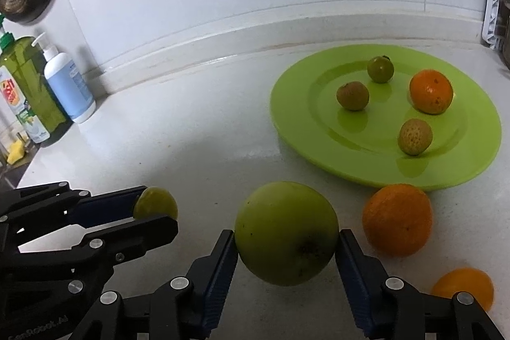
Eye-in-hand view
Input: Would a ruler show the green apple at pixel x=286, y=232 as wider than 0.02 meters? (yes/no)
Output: Yes
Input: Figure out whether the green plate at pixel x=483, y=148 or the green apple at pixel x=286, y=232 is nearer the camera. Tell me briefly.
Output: Pretty sure it's the green apple.
